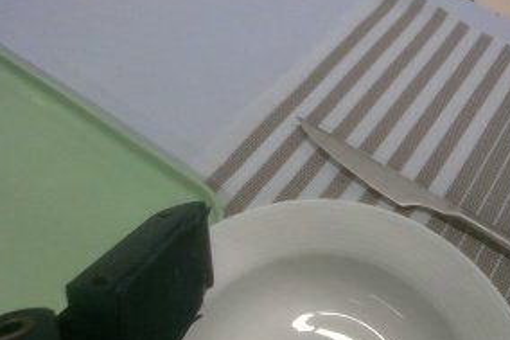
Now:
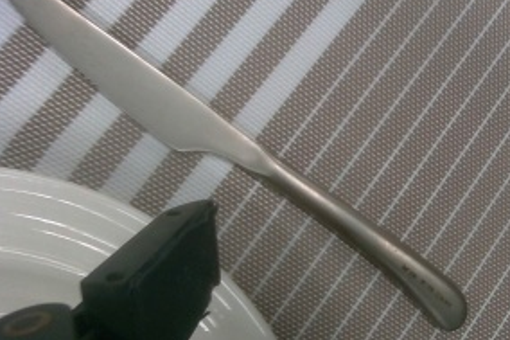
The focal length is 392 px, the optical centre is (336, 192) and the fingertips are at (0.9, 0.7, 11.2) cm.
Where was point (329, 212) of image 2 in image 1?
[495, 239]
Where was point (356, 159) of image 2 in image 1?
[505, 206]
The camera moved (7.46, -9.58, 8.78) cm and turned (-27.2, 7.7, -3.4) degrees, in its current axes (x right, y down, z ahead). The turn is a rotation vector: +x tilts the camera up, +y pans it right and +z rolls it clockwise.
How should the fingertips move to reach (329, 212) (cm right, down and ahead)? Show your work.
Same point in image 1: (495, 239)
Lens distortion: small
Without the rotation = (495, 239) rotated by (27.2, -7.7, 3.4) degrees = (445, 57)
Shift in y = 57 - 212 = -155 px
Pixels from centre = 57 - 192 = -135 px
Depth = (focal length × move down - pixels from centre × move ahead) / shift = (392 × (-9.58) - (-135) × 8.78) / (-155) = (-3755.36 - (-1185.3)) / (-155) = -2570.06 / (-155) = 16.6 cm
Right of the camera = (x - centre x) × depth / focal length = (329 - 336) × 16.6 / 392 = -0.3 cm
Down from the camera = (y - centre y) × depth / focal length = (212 - 192) × 16.6 / 392 = 0.8 cm
Offset = (right, down, depth) - fingertips = (-0.3, 0.8, 16.6) - (0.9, 0.7, 11.2) = (-1.2, 0.1, 5.4) cm
Between the fingers? no
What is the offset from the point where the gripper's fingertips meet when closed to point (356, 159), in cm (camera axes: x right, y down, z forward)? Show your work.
Same point in image 1: (505, 206)
Lens distortion: small
Without the rotation = (505, 206) rotated by (27.2, -7.7, 3.4) degrees = (462, 22)
Shift in y = 22 - 159 = -137 px
Pixels from centre = 22 - 192 = -170 px
Depth = (focal length × move down - pixels from centre × move ahead) / shift = (392 × (-9.58) - (-170) × 8.78) / (-137) = (-3755.36 - (-1492.6)) / (-137) = -2262.76 / (-137) = 16.5 cm
Right of the camera = (x - centre x) × depth / focal length = (356 - 336) × 16.5 / 392 = 0.8 cm
Down from the camera = (y - centre y) × depth / focal length = (159 - 192) × 16.5 / 392 = -1.4 cm
Offset = (right, down, depth) - fingertips = (0.8, -1.4, 16.5) - (0.9, 0.7, 11.2) = (-0.1, -2.1, 5.3) cm
Between the fingers? no
